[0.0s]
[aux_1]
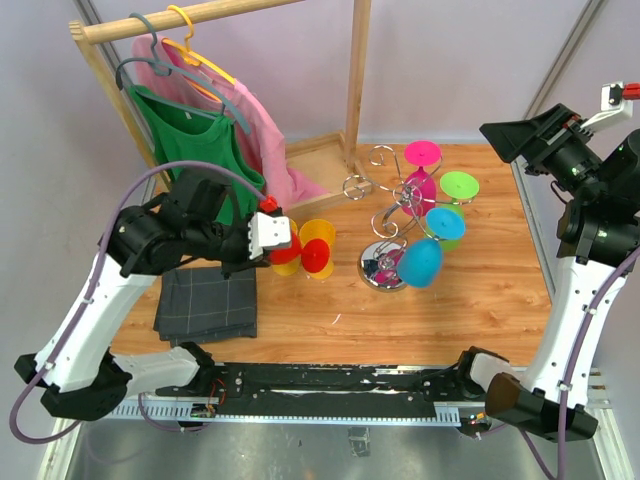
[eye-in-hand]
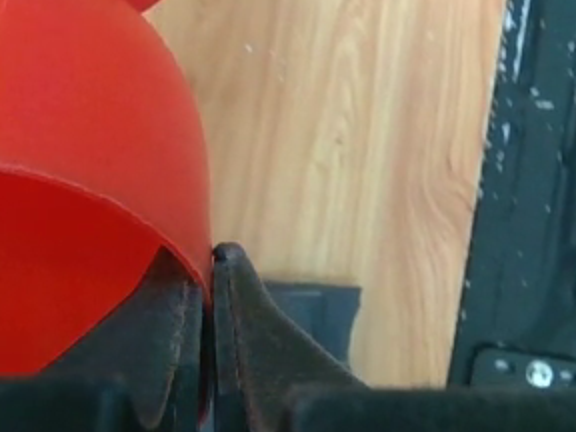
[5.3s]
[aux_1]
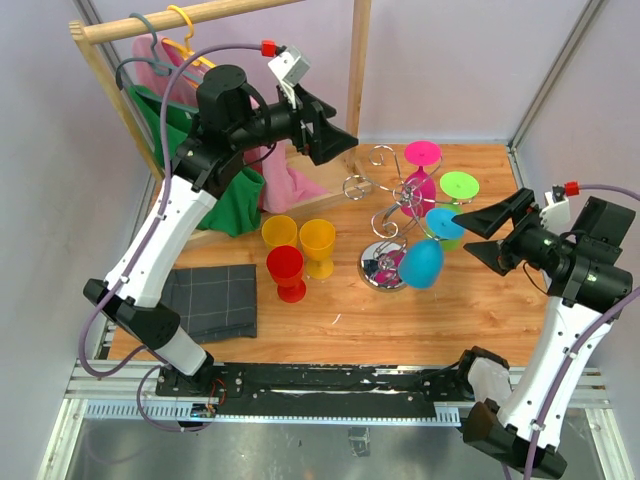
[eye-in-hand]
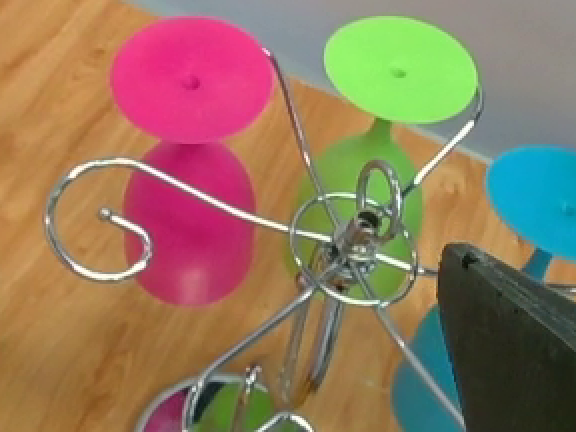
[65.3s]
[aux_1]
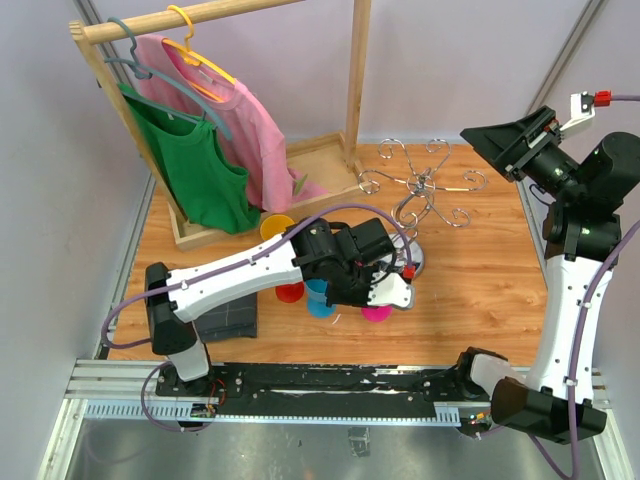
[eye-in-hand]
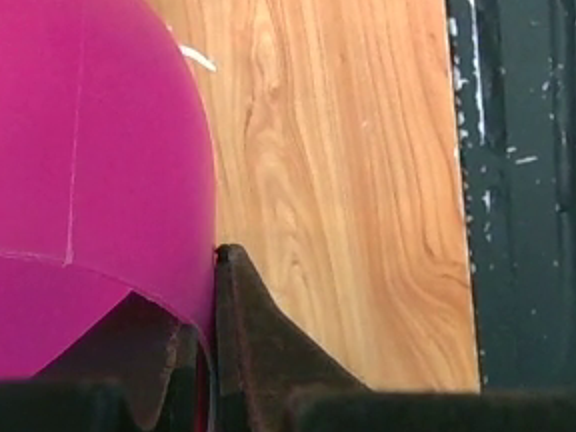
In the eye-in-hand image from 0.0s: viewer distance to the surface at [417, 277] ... 461 millimetres
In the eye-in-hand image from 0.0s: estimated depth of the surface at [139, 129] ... 120 millimetres
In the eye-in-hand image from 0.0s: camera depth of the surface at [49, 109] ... 107 millimetres
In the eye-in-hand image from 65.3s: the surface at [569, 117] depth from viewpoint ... 344 millimetres
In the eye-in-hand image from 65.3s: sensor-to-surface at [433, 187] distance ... 360 millimetres
